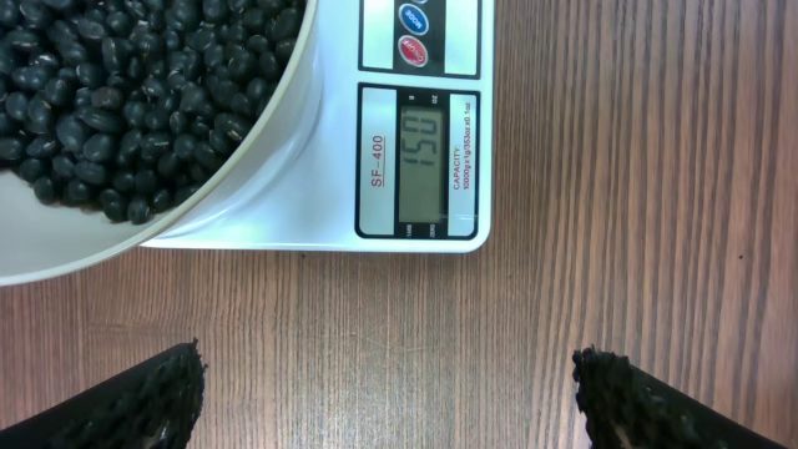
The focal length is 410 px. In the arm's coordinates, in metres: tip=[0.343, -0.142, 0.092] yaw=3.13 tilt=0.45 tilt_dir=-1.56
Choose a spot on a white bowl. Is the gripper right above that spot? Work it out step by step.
White bowl: at (59, 238)
Going straight down, the gripper lands at: (400, 292)
Error right in the image ≈ -0.108 m
Error up in the image ≈ 0.028 m
Image right, in the arm's axes = (cos(yaw), sin(yaw)) = (cos(3.13), sin(3.13)) = (-1.000, 0.012)
Image up, in the arm's axes = (-sin(yaw), cos(yaw)) = (-0.012, -1.000)
Move = error right · image right + error up · image up = -0.108 · (-1.000, 0.012) + 0.028 · (-0.012, -1.000) = (0.108, -0.029) m
Target = tip + move = (0.343, -0.142) + (0.108, -0.029) = (0.451, -0.171) m
Distance to move = √(0.108² + (-0.029)²) = 0.112 m
Lined up (within 0.02 m)? 0.112 ≥ 0.02, so no
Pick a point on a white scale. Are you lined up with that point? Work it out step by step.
White scale: at (383, 187)
Going straight down, the gripper lands at: (400, 292)
Error right in the image ≈ -0.008 m
Error up in the image ≈ 0.050 m
Image right, in the arm's axes = (cos(yaw), sin(yaw)) = (cos(3.13), sin(3.13)) = (-1.000, 0.012)
Image up, in the arm's axes = (-sin(yaw), cos(yaw)) = (-0.012, -1.000)
Move = error right · image right + error up · image up = -0.008 · (-1.000, 0.012) + 0.050 · (-0.012, -1.000) = (0.007, -0.050) m
Target = tip + move = (0.343, -0.142) + (0.007, -0.050) = (0.350, -0.192) m
Distance to move = √(0.007² + (-0.050)²) = 0.050 m
Lined up (within 0.02 m)? 0.050 ≥ 0.02, so no
